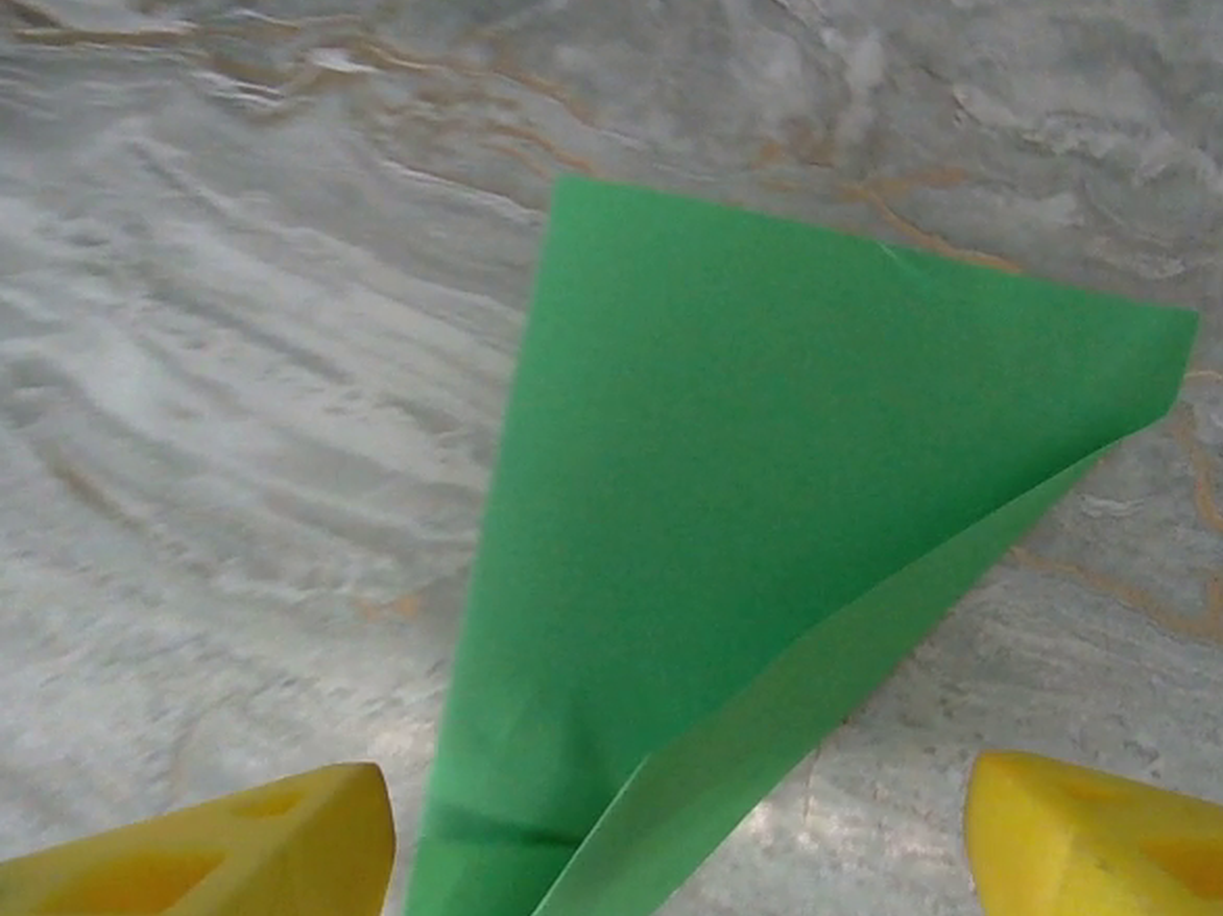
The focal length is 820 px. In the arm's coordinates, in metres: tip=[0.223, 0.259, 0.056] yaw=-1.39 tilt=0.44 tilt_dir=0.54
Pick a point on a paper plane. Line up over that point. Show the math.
Paper plane: at (710, 533)
Where the gripper would land: (711, 717)
Offset right in the image ≈ 0.000 m
Offset up in the image ≈ 0.027 m
Image right, in the arm's axes = (cos(yaw), sin(yaw)) = (cos(-1.39), sin(-1.39)) = (0.180, -0.984)
Image up, in the arm's axes = (-sin(yaw), cos(yaw)) = (0.984, 0.180)
Move = offset right * image right + offset up * image up = 0.000 * (0.180, -0.984) + 0.027 * (0.984, 0.180) = (0.027, 0.005) m
New position = tip + move = (0.223, 0.259) + (0.027, 0.005) = (0.250, 0.264) m
Length of the move = sqrt(0.027^2 + 0.005^2) = 0.027 m
Lined up before the move (within 0.02 m)? 0.027 >= 0.02, so no
